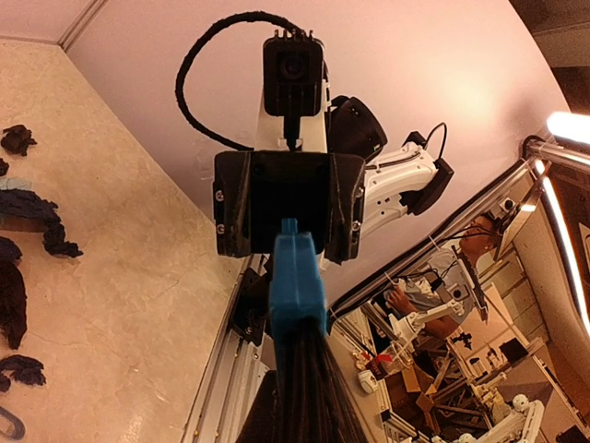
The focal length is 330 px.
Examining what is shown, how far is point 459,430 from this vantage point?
2.786 m

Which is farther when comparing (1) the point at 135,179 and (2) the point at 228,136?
(2) the point at 228,136

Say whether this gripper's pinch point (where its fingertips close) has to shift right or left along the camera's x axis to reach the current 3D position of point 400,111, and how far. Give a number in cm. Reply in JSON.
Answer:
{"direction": "right", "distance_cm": 23.4}

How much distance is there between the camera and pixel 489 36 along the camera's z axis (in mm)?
600

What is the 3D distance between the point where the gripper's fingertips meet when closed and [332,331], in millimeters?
794

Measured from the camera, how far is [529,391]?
238.8cm

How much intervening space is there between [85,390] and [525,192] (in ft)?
3.252

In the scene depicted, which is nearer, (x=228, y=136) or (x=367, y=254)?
(x=228, y=136)

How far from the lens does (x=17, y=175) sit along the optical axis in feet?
1.014

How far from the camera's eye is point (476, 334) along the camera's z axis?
3663 millimetres

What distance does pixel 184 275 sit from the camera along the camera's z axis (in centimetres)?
50.2

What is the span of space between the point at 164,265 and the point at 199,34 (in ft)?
1.679

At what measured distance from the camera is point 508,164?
71.1 centimetres

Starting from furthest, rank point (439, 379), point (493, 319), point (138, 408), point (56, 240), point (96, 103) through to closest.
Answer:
point (493, 319) → point (439, 379) → point (96, 103) → point (56, 240) → point (138, 408)

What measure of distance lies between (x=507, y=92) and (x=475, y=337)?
155.44 inches

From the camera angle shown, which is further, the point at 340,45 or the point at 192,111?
the point at 192,111

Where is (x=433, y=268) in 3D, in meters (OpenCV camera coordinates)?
(0.372, 0.124, 0.823)

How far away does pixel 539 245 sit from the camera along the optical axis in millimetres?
3711

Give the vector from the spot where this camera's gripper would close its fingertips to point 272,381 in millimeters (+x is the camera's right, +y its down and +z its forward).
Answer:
(-8, -6, -10)

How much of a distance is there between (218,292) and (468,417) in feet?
12.239

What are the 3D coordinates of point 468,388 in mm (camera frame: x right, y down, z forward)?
(1955, 1878, 3005)

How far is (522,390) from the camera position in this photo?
8.021ft

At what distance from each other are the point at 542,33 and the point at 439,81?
2228 mm

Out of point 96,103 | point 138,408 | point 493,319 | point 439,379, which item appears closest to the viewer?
point 138,408

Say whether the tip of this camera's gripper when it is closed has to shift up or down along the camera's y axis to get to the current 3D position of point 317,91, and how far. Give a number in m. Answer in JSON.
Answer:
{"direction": "up", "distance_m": 0.128}

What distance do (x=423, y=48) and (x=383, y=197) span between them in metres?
0.449

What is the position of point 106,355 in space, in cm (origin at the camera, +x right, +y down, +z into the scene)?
(-20.3, 14.3, 28.8)
